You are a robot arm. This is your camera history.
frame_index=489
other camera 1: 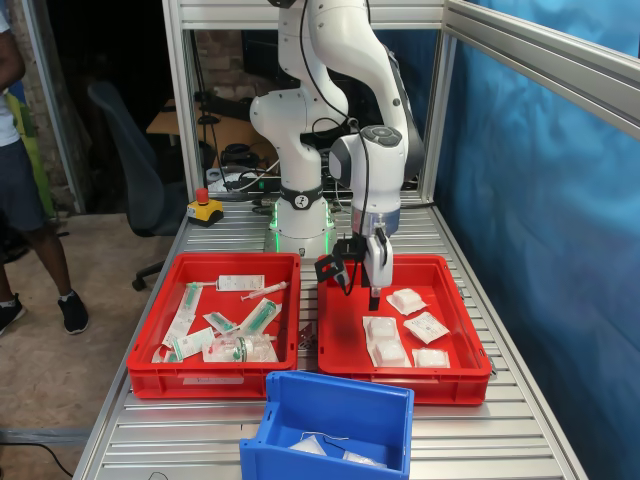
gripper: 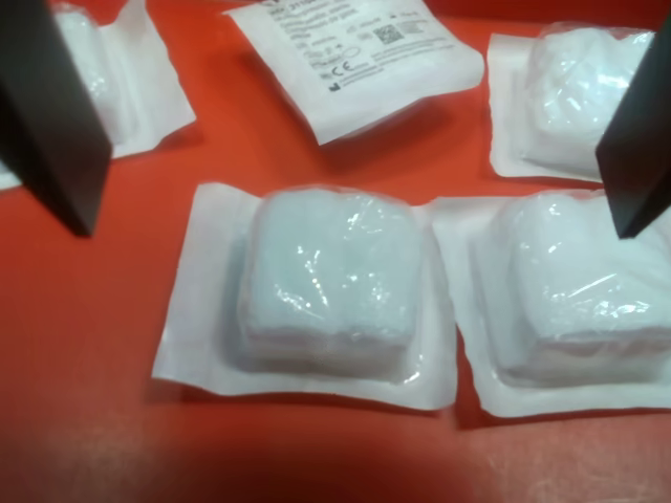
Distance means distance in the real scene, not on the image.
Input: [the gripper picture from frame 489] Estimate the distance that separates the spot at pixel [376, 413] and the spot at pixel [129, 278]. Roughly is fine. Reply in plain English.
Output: roughly 4 inches
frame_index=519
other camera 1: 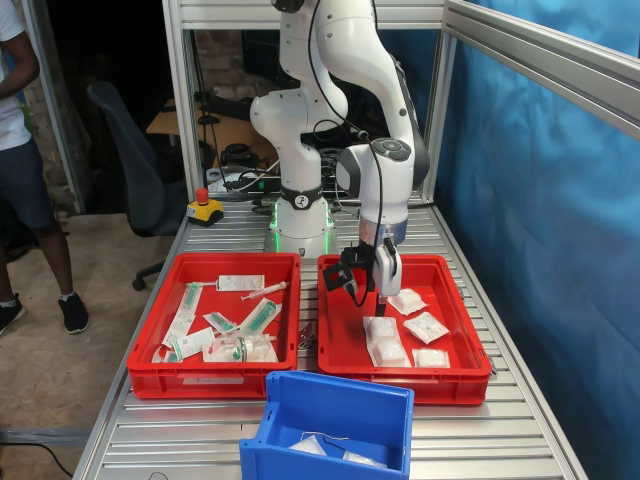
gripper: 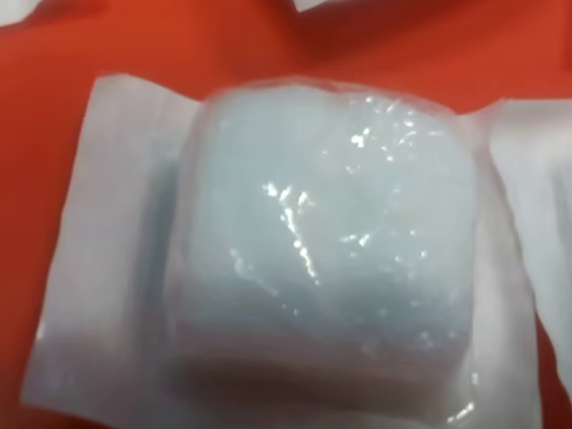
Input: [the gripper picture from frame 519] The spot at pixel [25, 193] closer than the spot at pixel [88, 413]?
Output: No.
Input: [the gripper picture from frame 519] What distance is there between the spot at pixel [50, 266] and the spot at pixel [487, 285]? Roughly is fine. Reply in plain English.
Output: It comes to 3 inches.
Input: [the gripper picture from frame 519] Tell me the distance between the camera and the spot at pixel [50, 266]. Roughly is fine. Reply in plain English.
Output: The spot at pixel [50, 266] sits about 7 inches away.
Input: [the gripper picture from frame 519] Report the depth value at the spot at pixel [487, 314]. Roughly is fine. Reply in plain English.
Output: Maybe 7 inches.
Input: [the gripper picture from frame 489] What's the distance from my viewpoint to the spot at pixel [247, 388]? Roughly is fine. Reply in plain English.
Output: I'd estimate 7 inches.
